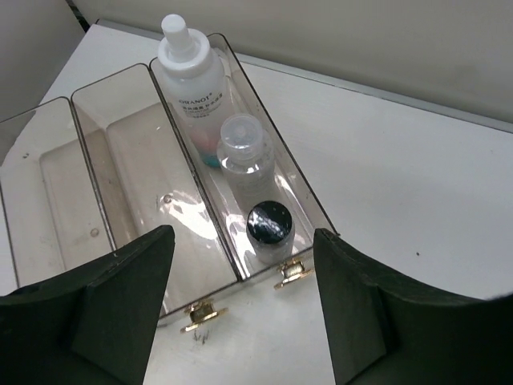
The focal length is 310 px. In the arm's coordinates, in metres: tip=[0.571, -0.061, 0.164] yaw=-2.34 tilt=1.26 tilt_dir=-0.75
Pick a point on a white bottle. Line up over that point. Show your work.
White bottle: pixel (195, 86)
Going straight down, the gripper lands at: (253, 274)
Gap right in the image ≈ -0.034 m
Gap up in the image ≈ 0.102 m
Image right, in the arm's axes = (cos(yaw), sin(yaw)) = (cos(-2.34), sin(-2.34)) = (-0.696, -0.718)
Image up, in the arm's axes = (-sin(yaw), cos(yaw)) = (0.718, -0.696)
Move = gap right * image right + gap up * image up = -0.034 * (-0.696, -0.718) + 0.102 * (0.718, -0.696) = (0.097, -0.047) m
New position = tip + move = (0.571, -0.061) + (0.097, -0.047) = (0.668, -0.108) m
Distance to move = sqrt(0.097^2 + (-0.047)^2) = 0.108 m
Lined up before moving (within 0.02 m)? 0.108 >= 0.02, so no
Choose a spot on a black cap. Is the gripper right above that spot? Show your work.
Black cap: pixel (269, 220)
Going straight down, the gripper lands at: (253, 274)
Gap right in the image ≈ 0.014 m
Gap up in the image ≈ 0.022 m
Image right, in the arm's axes = (cos(yaw), sin(yaw)) = (cos(-2.34), sin(-2.34)) = (-0.696, -0.718)
Image up, in the arm's axes = (-sin(yaw), cos(yaw)) = (0.718, -0.696)
Move = gap right * image right + gap up * image up = 0.014 * (-0.696, -0.718) + 0.022 * (0.718, -0.696) = (0.006, -0.025) m
New position = tip + move = (0.571, -0.061) + (0.006, -0.025) = (0.577, -0.086) m
Distance to move = sqrt(0.006^2 + (-0.025)^2) = 0.026 m
Lined up (within 0.02 m)? 0.026 >= 0.02, so no
